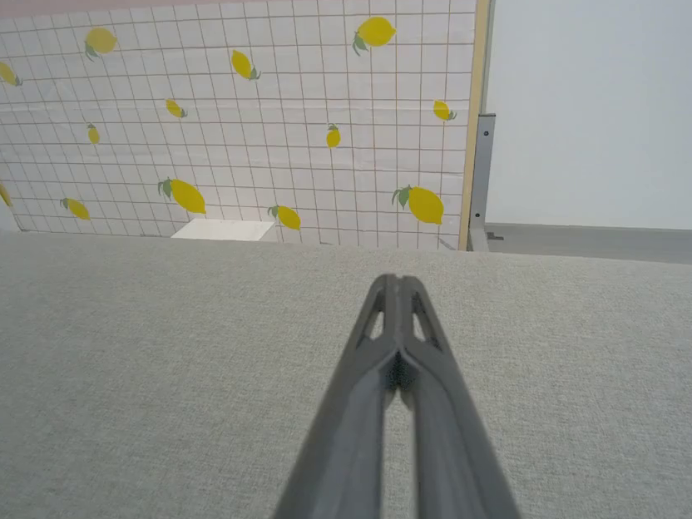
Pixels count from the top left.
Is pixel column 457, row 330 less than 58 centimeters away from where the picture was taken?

Yes.

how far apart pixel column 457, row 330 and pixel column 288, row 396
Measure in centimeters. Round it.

About 14 centimeters, straight-line.

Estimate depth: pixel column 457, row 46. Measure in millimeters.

Roughly 758 millimeters from the viewpoint.

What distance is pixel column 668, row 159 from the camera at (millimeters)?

That's 914 millimeters.

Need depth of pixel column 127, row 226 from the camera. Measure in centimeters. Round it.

Depth: 117 centimeters.

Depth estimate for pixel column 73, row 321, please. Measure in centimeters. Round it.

The depth is 37 centimeters.

